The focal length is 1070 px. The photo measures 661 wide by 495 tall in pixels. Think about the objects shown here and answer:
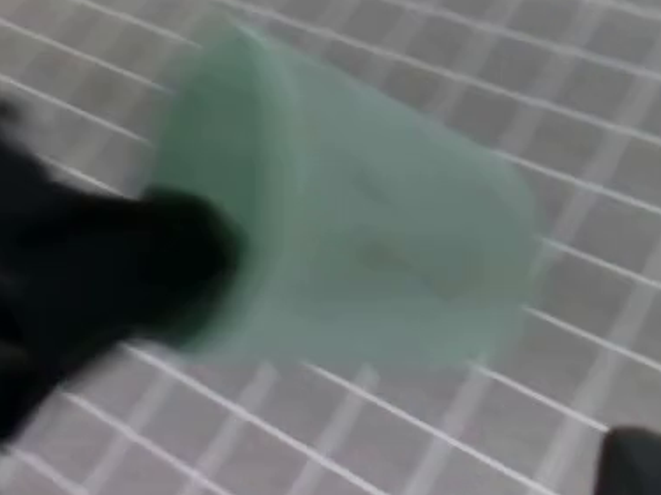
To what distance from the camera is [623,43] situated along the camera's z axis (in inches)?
25.40

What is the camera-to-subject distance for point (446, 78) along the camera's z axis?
0.662 meters

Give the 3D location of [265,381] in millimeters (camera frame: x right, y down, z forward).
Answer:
(-35, 73, 579)

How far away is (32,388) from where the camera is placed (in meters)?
0.229

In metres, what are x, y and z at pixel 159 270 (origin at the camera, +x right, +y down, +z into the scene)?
(-0.041, 0.006, 0.254)

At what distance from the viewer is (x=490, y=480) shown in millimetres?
523

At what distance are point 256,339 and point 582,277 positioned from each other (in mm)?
329

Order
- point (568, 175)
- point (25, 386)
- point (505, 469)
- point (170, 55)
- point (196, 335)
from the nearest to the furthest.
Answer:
point (25, 386) → point (196, 335) → point (505, 469) → point (568, 175) → point (170, 55)

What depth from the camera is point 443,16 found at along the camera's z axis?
68.9 cm

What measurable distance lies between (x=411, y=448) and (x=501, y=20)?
0.286 meters

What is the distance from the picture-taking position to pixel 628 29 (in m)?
0.650

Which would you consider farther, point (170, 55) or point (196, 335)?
point (170, 55)

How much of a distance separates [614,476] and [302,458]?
1.486 feet

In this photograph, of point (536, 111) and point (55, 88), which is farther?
point (55, 88)

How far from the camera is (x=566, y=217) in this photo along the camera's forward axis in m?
0.590

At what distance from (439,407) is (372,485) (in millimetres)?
52

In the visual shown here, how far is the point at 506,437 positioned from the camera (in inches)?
20.95

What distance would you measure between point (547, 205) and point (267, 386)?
0.183 meters

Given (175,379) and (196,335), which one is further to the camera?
(175,379)

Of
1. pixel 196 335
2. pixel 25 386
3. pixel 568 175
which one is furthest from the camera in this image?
pixel 568 175

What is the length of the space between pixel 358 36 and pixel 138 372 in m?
0.263

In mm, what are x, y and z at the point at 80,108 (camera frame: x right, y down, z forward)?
(-167, -93, 705)

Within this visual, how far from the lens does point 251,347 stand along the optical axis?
0.275 m
